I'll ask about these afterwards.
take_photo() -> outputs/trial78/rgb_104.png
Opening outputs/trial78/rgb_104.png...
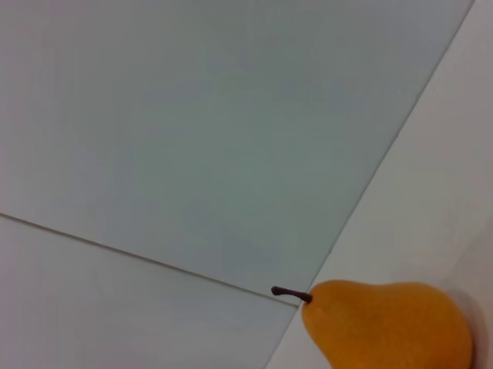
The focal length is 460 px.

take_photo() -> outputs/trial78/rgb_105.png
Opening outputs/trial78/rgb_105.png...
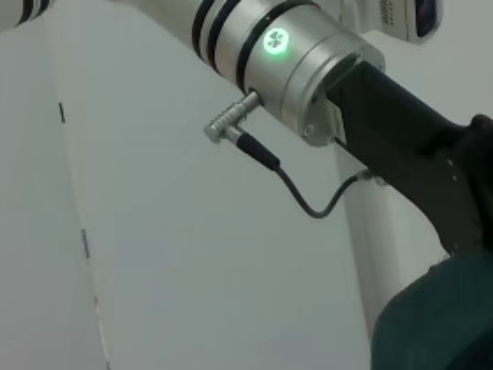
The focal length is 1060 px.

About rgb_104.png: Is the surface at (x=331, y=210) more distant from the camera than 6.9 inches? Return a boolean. True
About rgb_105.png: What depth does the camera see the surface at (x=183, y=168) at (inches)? 52.2 inches.
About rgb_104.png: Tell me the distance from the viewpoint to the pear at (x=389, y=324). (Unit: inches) 8.4 inches.
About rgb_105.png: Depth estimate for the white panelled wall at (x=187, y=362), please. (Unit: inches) 51.2 inches.
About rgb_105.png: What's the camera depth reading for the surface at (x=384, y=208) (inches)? 51.1 inches.
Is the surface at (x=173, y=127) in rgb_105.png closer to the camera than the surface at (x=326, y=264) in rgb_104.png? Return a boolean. False
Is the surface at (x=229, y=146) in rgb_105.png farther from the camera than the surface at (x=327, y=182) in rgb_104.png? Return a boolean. True
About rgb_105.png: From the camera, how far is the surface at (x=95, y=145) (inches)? 52.5 inches.
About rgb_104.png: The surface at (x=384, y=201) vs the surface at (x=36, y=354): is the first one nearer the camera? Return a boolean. True
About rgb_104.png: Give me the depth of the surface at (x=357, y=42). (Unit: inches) 14.5 inches.
